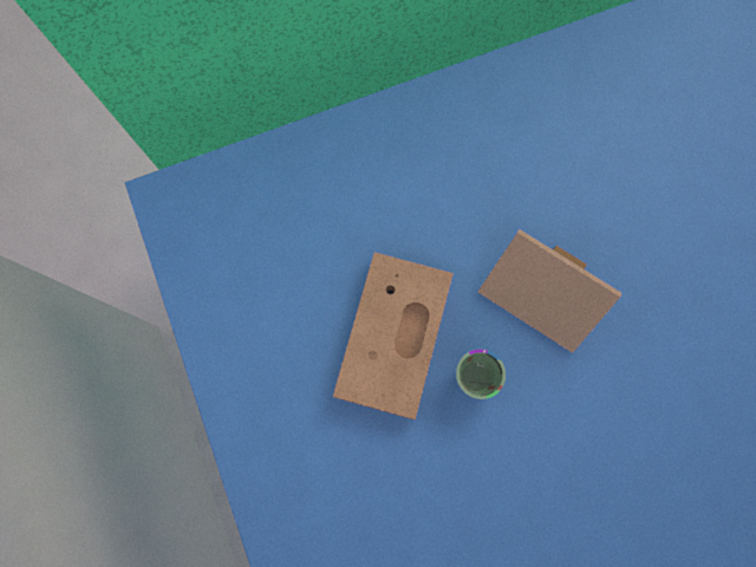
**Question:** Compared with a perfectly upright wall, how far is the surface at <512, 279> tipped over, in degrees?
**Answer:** 44

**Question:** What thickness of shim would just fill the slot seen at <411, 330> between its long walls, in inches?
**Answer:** 1.4

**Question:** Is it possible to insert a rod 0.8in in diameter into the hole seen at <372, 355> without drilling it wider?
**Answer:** no

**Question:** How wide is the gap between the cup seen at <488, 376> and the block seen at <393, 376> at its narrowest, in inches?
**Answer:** 1.4

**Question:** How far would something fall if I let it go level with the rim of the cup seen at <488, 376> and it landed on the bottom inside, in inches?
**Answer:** 1.8

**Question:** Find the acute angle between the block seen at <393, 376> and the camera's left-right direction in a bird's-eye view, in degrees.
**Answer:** 75

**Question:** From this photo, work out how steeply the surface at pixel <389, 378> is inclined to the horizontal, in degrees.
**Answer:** 0

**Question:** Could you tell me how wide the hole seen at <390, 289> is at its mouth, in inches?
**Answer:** 0.5

